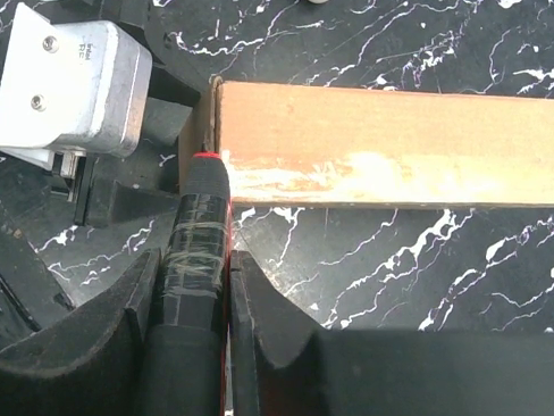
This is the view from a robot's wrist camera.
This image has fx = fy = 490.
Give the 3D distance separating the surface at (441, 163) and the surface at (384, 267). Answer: 20.5 cm.
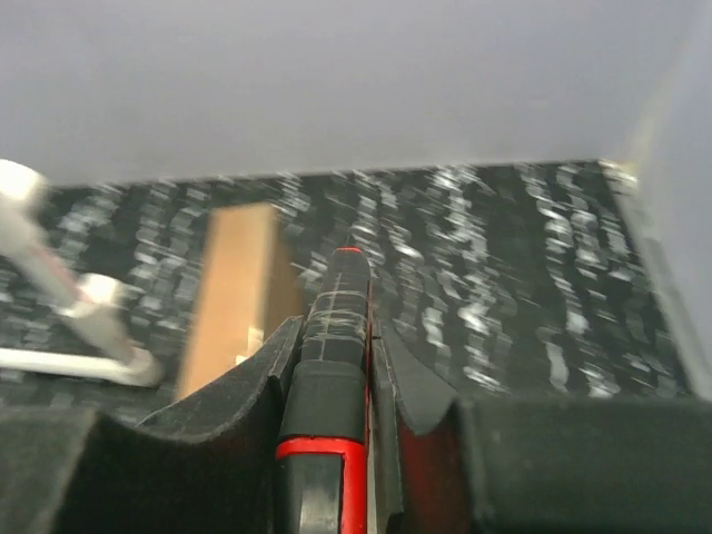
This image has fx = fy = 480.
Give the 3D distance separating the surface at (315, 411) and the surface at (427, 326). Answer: 52.0 cm.
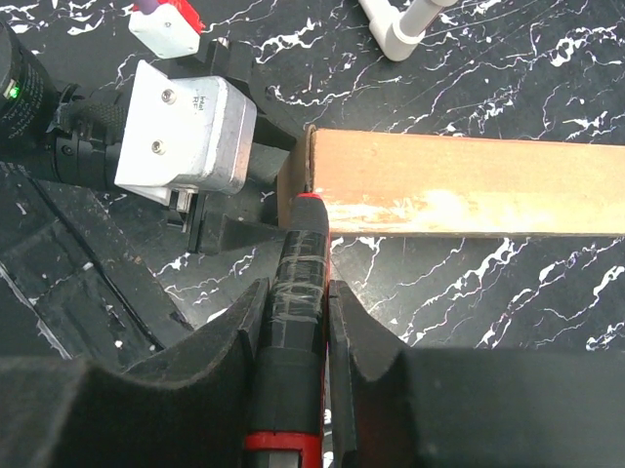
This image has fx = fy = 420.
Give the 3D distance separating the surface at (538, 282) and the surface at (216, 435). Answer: 48.4 cm.
